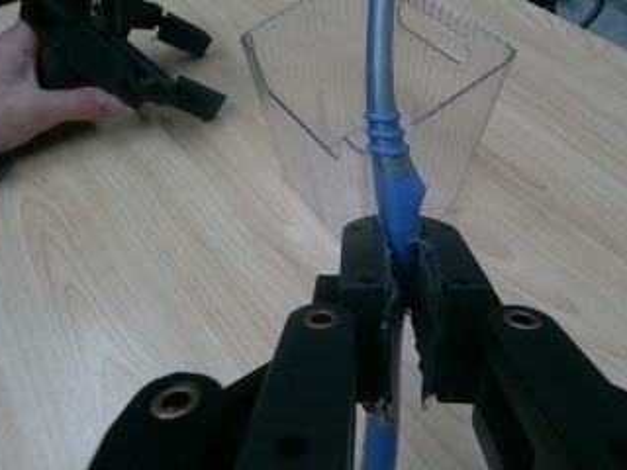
Taking depth into account, the container at column 302, row 89 and the toothbrush at column 394, row 185 are 20.1 cm apart.
From the viewpoint of this photo, the toothbrush at column 394, row 185 is 9.1 cm away.
From the camera's viewpoint, the closer of the surface at column 383, row 116 and the surface at column 310, row 282 is the surface at column 383, row 116.
From where the picture was taken, the container at column 302, row 89 is about 27.3 cm away.
The z-distance from the camera to the surface at column 61, row 304 is 26.9 cm.
Along the camera's viewing axis, the surface at column 89, row 98 is 31.2 cm out.
